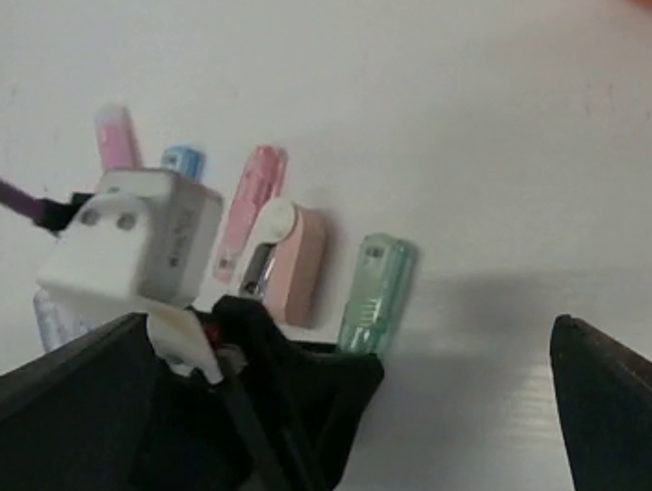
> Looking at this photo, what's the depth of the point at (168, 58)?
Roughly 525mm.
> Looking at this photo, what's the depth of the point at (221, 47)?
Roughly 496mm.
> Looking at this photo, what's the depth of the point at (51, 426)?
Roughly 106mm.
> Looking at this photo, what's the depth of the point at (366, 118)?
Roughly 410mm.
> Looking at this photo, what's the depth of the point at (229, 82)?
Roughly 482mm.
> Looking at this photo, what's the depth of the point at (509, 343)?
Roughly 332mm.
